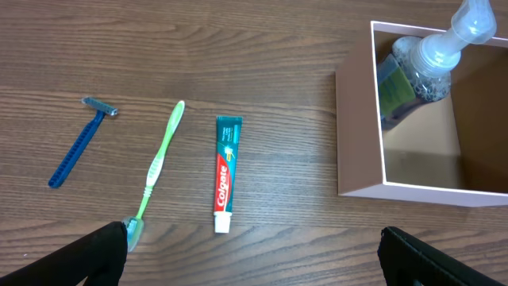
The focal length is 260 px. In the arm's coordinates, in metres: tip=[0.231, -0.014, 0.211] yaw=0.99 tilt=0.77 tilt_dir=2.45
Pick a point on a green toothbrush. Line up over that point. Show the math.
Green toothbrush: pixel (159, 162)
Spot straight below the gripper: (233, 229)
Offset right in the image ≈ -0.092 m
Offset up in the image ≈ 0.077 m
Image right, in the arm's axes = (cos(yaw), sin(yaw)) = (cos(0.99), sin(0.99)) = (0.549, 0.836)
Image up, in the arm's axes = (-sin(yaw), cos(yaw)) = (-0.836, 0.549)
Move = offset right × image right + offset up × image up = -0.092 × (0.549, 0.836) + 0.077 × (-0.836, 0.549) = (-0.115, -0.035) m
Goal = tip + move = (0.231, -0.014) + (-0.115, -0.035) = (0.116, -0.049) m
Distance to move = √((-0.115)² + (-0.035)²) = 0.120 m
Lined up before the move (within 0.02 m)? 0.120 ≥ 0.02, so no
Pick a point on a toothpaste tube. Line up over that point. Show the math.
Toothpaste tube: pixel (226, 175)
Spot straight below the gripper: (233, 229)
Offset right in the image ≈ -0.011 m
Offset up in the image ≈ 0.062 m
Image right, in the arm's axes = (cos(yaw), sin(yaw)) = (cos(0.99), sin(0.99)) = (0.549, 0.836)
Image up, in the arm's axes = (-sin(yaw), cos(yaw)) = (-0.836, 0.549)
Move = offset right × image right + offset up × image up = -0.011 × (0.549, 0.836) + 0.062 × (-0.836, 0.549) = (-0.058, 0.025) m
Goal = tip + move = (0.231, -0.014) + (-0.058, 0.025) = (0.173, 0.011) m
Distance to move = √((-0.058)² + 0.025²) = 0.063 m
Lined up before the move (within 0.02 m)? 0.063 ≥ 0.02, so no
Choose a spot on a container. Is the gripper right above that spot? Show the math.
Container: pixel (357, 135)
Spot straight below the gripper: (233, 229)
Offset right in the image ≈ 0.135 m
Offset up in the image ≈ 0.103 m
Image right, in the arm's axes = (cos(yaw), sin(yaw)) = (cos(0.99), sin(0.99)) = (0.549, 0.836)
Image up, in the arm's axes = (-sin(yaw), cos(yaw)) = (-0.836, 0.549)
Move = offset right × image right + offset up × image up = 0.135 × (0.549, 0.836) + 0.103 × (-0.836, 0.549) = (-0.012, 0.169) m
Goal = tip + move = (0.231, -0.014) + (-0.012, 0.169) = (0.219, 0.155) m
Distance to move = √((-0.012)² + 0.169²) = 0.169 m
Lined up (within 0.02 m)? 0.169 ≥ 0.02, so no
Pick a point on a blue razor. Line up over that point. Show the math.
Blue razor: pixel (80, 143)
Spot straight below the gripper: (233, 229)
Offset right in the image ≈ -0.191 m
Offset up in the image ≈ 0.098 m
Image right, in the arm's axes = (cos(yaw), sin(yaw)) = (cos(0.99), sin(0.99)) = (0.549, 0.836)
Image up, in the arm's axes = (-sin(yaw), cos(yaw)) = (-0.836, 0.549)
Move = offset right × image right + offset up × image up = -0.191 × (0.549, 0.836) + 0.098 × (-0.836, 0.549) = (-0.187, -0.106) m
Goal = tip + move = (0.231, -0.014) + (-0.187, -0.106) = (0.044, -0.120) m
Distance to move = √((-0.187)² + (-0.106)²) = 0.215 m
Lined up before the move (within 0.02 m)? 0.215 ≥ 0.02, so no
